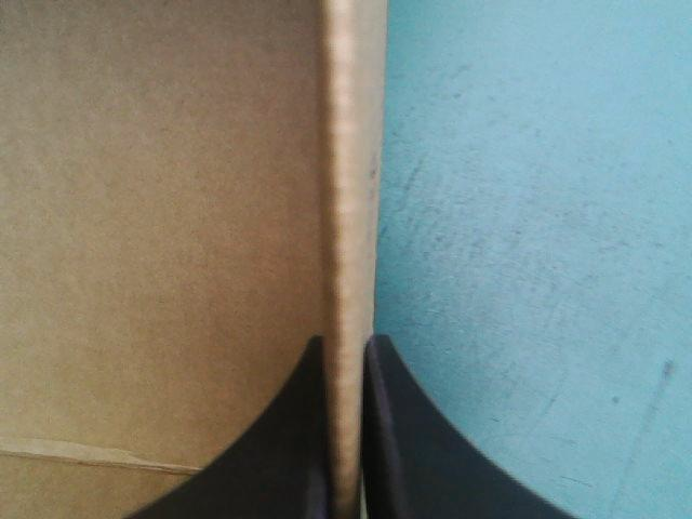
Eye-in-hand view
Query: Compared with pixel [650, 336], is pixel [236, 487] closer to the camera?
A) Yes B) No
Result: A)
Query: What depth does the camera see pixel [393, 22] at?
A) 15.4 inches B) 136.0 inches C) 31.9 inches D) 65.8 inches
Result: A)
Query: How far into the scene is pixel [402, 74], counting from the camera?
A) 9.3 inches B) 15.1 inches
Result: B)
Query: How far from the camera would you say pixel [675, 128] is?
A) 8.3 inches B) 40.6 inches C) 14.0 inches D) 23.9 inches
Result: C)
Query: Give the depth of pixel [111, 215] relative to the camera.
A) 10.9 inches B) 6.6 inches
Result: B)
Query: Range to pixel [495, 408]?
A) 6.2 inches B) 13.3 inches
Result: B)
